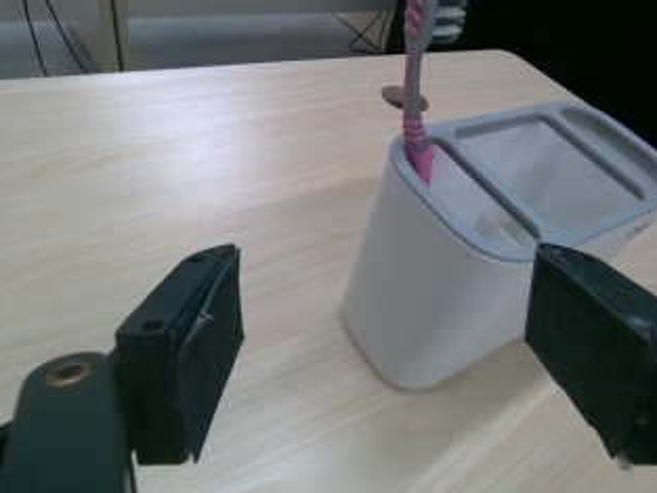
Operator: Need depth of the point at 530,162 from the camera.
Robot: 24.5 centimeters
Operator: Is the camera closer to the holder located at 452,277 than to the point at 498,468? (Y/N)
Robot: Y
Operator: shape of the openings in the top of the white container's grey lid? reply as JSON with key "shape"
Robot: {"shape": "elongated slots with some rounded ends"}
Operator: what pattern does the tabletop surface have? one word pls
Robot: Woodgrain
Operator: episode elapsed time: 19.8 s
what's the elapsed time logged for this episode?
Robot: The logged elapsed time is 19.8 s.
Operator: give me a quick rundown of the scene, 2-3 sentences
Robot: A white toothbrush holder with a grey divided top sits on a light wooden table, with a pink and grey toothbrush standing in it. Two black gripper fingers reach in from the left and right edges of the view. Some dark cables are visible in the background beyond the table.
